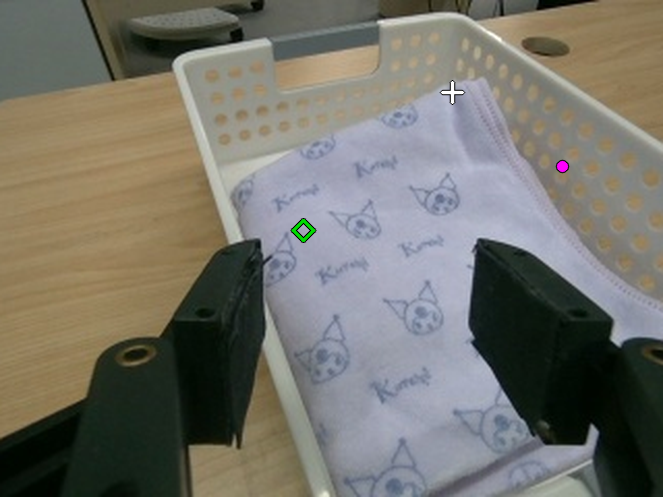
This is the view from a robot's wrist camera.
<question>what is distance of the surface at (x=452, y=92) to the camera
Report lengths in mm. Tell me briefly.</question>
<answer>281 millimeters.</answer>
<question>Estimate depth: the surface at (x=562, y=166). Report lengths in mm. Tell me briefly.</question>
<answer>Roughly 272 millimeters.</answer>
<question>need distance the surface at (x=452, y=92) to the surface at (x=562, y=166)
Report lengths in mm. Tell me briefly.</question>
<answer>Roughly 80 millimeters.</answer>
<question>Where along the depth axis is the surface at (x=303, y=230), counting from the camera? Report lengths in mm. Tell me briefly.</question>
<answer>242 millimeters.</answer>
